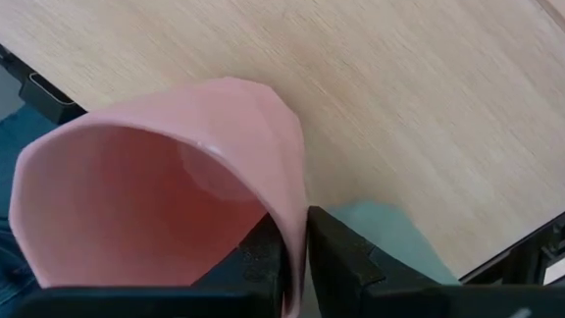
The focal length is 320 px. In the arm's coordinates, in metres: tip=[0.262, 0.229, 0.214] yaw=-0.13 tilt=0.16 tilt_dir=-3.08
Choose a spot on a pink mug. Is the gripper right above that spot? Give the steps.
Pink mug: at (179, 160)
Spot straight below the gripper: (308, 153)
Error right in the image ~ -0.064 m
Error up in the image ~ 0.000 m
Image right, in the arm's axes = (cos(yaw), sin(yaw)) = (cos(-0.13), sin(-0.13)) = (0.992, -0.130)
Image up, in the arm's axes = (-sin(yaw), cos(yaw)) = (0.130, 0.992)
Move = error right * image right + error up * image up = -0.064 * (0.992, -0.130) + 0.000 * (0.130, 0.992) = (-0.063, 0.008) m
New position = tip + move = (0.262, 0.229) + (-0.063, 0.008) = (0.199, 0.237) m
Distance to move = sqrt((-0.063)**2 + 0.008**2) = 0.064 m
Lined up (within 0.02 m)? 0.064 >= 0.02, so no
